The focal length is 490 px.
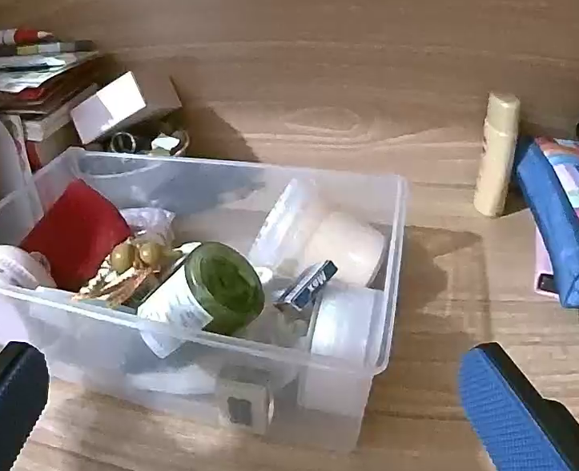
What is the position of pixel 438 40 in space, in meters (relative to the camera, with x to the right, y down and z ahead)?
(0.125, -0.158, 0.372)

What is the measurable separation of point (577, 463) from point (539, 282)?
0.901ft

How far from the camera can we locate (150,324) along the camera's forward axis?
204mm

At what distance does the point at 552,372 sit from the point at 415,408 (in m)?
0.090

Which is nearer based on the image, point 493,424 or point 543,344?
point 493,424

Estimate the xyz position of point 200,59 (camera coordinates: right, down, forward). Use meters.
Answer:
(-0.077, -0.155, 0.415)

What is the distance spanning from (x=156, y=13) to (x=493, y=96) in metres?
0.294

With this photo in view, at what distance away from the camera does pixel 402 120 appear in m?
0.417

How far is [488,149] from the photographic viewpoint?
368mm

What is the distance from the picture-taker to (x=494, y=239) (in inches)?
14.63

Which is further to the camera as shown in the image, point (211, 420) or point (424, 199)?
point (424, 199)

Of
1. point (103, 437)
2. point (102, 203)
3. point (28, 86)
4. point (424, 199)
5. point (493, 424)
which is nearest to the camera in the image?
point (493, 424)

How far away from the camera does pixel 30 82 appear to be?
330 millimetres

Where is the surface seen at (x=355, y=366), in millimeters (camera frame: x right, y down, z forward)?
(26, 50, 185)

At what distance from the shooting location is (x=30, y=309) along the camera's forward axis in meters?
0.222

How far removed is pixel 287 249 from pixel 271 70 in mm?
203

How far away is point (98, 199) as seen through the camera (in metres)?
0.307

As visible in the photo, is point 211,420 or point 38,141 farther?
point 38,141

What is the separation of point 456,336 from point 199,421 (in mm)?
160

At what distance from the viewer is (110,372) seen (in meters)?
0.238

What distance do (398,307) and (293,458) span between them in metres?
0.128

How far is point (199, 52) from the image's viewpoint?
0.411 m

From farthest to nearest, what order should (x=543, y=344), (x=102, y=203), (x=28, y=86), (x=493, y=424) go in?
(x=28, y=86) → (x=102, y=203) → (x=543, y=344) → (x=493, y=424)
